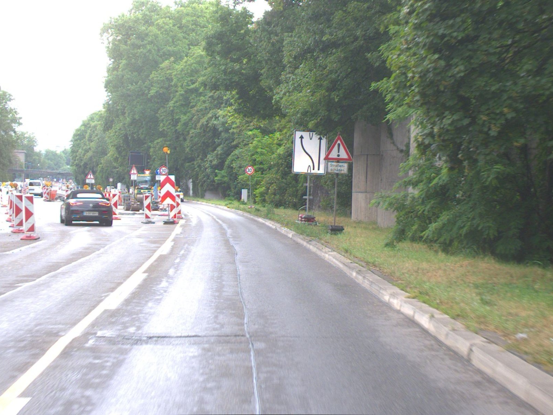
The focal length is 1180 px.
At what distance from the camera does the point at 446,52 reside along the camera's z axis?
1777 centimetres

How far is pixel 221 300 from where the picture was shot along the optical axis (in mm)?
15603

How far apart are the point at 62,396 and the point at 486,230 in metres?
15.9

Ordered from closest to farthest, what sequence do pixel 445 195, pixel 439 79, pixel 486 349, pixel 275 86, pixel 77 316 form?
1. pixel 486 349
2. pixel 77 316
3. pixel 439 79
4. pixel 445 195
5. pixel 275 86

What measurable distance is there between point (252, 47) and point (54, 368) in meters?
58.5

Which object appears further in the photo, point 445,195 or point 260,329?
point 445,195

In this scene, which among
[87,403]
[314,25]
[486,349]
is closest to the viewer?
[87,403]

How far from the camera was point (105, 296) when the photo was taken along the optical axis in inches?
628

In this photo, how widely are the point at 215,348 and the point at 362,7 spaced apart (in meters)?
31.4

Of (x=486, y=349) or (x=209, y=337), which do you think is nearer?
(x=486, y=349)

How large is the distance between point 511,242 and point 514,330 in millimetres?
12171

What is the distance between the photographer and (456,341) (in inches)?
444

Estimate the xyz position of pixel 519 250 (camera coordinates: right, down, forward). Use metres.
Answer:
(4.67, 0.81, 22.83)

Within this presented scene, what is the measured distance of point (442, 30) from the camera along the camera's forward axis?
16850 millimetres

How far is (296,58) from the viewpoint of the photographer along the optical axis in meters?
51.3

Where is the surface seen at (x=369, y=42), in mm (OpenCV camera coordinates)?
(3230, -5680, 40969)

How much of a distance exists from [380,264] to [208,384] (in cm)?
1205

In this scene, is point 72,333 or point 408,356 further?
point 72,333

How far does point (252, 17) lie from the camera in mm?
66670

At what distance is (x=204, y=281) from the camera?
18733mm

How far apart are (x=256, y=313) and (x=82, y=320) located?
2222 mm

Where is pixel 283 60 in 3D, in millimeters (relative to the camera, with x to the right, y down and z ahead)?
(353, -7009, 56942)

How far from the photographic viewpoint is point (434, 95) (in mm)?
17351
